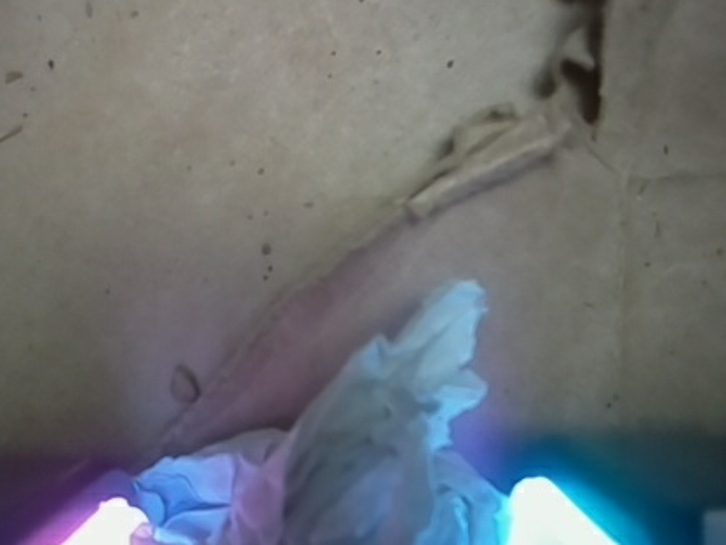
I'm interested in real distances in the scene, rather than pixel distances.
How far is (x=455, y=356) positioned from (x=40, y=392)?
0.047 m

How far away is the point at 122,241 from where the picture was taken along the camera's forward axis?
0.195 ft

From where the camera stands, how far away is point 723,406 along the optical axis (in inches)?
2.69

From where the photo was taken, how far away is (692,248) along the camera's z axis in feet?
0.215

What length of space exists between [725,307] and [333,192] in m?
0.046

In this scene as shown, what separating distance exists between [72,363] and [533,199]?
0.054m

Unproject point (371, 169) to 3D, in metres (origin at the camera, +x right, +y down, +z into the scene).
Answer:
(0.001, -0.011, 0.062)

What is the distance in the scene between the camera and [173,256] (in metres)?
0.061

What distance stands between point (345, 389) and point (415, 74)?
0.033 m

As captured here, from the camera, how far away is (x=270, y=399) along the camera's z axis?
0.211 feet

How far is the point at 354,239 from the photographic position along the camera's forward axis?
6.3 centimetres

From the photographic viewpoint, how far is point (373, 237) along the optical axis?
0.063 meters

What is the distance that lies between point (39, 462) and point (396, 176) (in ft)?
0.164

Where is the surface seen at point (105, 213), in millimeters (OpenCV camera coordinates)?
(-27, -6, 59)

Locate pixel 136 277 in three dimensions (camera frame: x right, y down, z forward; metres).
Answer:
(-0.024, 0.001, 0.060)

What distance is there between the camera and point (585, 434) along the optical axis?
68mm

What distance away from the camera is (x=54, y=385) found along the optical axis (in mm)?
61

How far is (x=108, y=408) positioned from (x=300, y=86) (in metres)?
0.041
